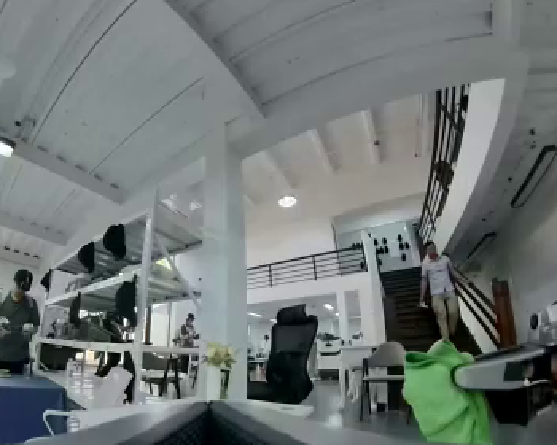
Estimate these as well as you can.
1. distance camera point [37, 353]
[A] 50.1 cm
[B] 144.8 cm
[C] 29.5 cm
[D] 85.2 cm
[B] 144.8 cm
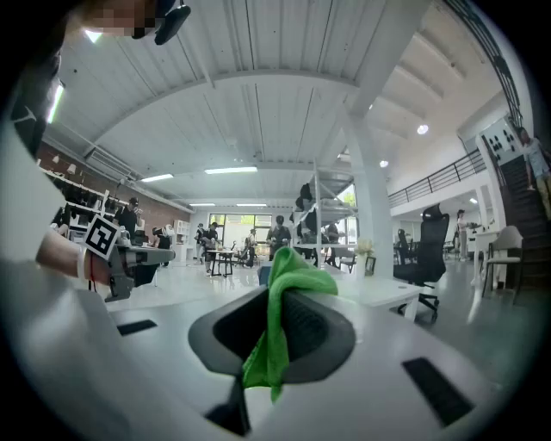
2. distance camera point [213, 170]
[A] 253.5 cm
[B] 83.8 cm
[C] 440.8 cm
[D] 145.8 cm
[A] 253.5 cm
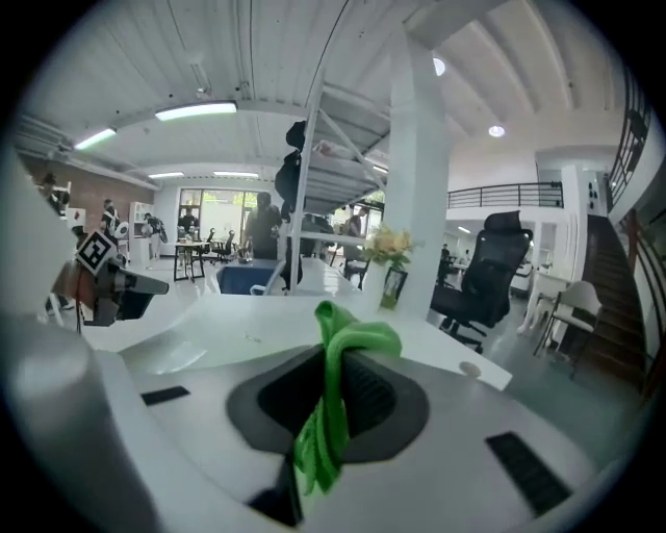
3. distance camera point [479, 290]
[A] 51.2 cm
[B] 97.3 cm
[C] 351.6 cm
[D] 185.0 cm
[B] 97.3 cm
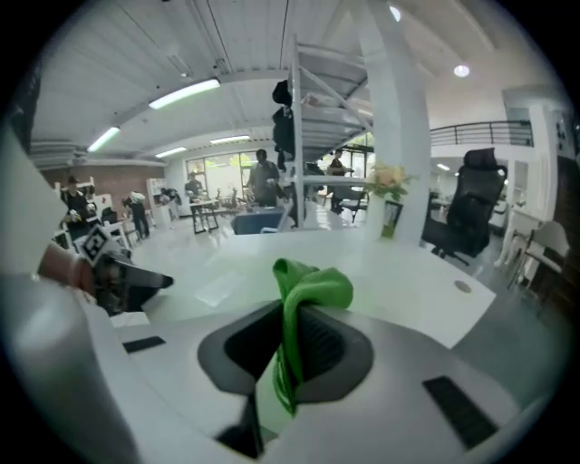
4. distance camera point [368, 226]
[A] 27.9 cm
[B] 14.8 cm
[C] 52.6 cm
[C] 52.6 cm
